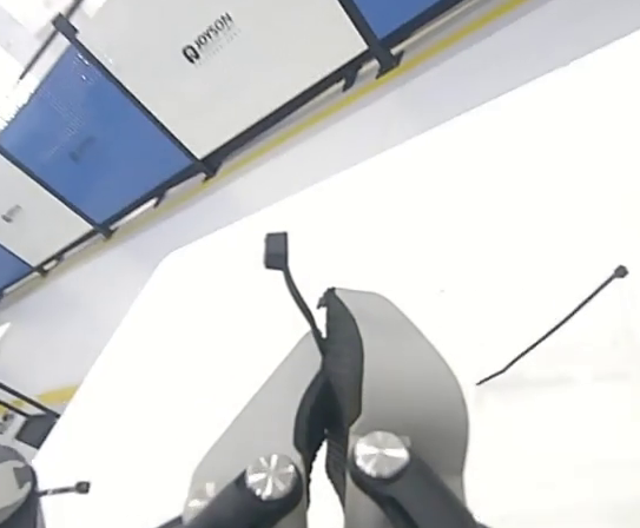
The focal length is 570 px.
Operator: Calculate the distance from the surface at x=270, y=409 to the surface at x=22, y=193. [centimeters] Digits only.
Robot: 409.4
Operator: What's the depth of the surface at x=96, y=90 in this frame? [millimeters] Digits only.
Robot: 3003
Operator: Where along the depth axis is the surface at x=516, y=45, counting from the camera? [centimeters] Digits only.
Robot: 183.9
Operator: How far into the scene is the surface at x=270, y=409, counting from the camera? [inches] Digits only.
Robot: 3.8
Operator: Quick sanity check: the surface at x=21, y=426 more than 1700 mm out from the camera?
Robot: yes
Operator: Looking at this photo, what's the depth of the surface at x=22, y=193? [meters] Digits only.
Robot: 3.673
